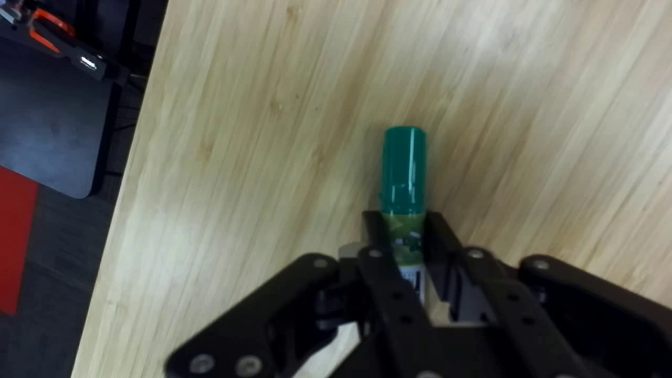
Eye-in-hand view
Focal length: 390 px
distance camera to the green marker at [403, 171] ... 0.153 m.
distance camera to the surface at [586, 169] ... 0.154 m.
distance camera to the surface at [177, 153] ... 0.190 m.
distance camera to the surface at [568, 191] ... 0.157 m.
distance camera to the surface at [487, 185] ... 0.163 m.
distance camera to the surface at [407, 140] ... 0.155 m.
